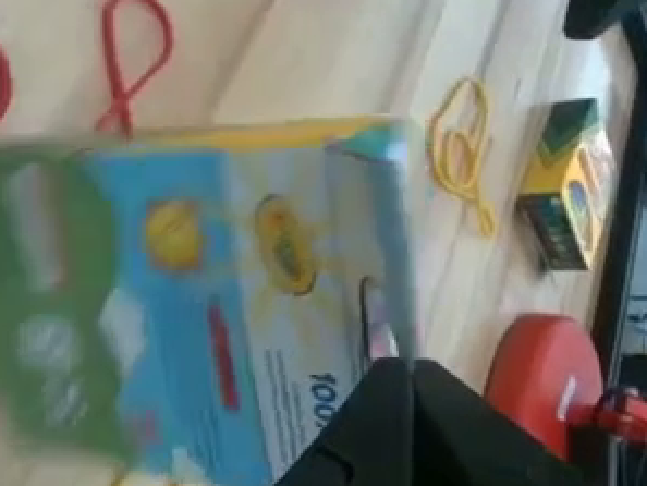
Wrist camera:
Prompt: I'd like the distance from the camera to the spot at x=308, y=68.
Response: about 28.3 cm

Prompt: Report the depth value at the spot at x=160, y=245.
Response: about 14.7 cm

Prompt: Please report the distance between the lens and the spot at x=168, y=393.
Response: about 15.7 cm

